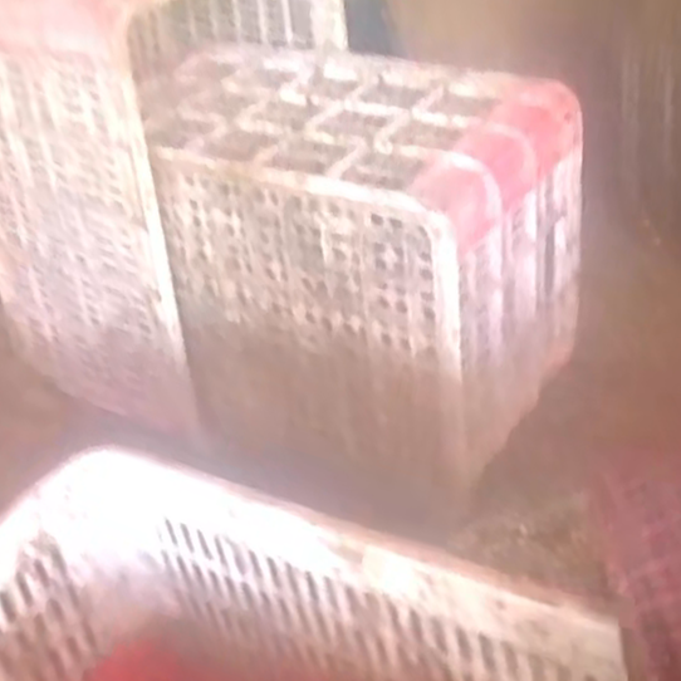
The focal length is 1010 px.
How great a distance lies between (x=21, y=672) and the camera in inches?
30.63

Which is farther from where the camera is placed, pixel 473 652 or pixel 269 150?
pixel 269 150

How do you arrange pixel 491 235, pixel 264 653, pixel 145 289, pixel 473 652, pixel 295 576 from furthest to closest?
1. pixel 145 289
2. pixel 491 235
3. pixel 264 653
4. pixel 295 576
5. pixel 473 652

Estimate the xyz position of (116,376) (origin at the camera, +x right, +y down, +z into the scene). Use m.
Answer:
(-0.265, 0.040, 1.202)

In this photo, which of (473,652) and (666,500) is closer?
(473,652)

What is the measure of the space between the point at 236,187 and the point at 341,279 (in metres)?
0.133

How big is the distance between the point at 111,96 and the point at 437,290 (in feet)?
1.185

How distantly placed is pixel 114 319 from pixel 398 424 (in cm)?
35.0

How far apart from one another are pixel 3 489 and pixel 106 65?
0.562 m

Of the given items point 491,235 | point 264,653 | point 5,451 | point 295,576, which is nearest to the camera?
point 295,576

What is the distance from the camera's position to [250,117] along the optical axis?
1055 mm

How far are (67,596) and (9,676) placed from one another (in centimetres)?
6.6

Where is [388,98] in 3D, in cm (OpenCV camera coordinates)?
(5.3, -26.4, 107.5)

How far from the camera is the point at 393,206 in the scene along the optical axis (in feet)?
2.860

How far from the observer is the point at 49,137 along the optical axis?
104.0cm

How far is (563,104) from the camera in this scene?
103.2 cm

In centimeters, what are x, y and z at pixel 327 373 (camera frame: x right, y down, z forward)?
(-1.3, 3.2, 103.5)

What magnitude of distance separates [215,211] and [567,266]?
0.411 meters

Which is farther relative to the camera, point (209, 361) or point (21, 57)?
point (209, 361)

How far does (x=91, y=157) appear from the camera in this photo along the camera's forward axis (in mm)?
1015

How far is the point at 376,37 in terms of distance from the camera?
1967mm

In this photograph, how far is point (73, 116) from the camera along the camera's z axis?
995mm

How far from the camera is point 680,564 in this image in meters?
0.493
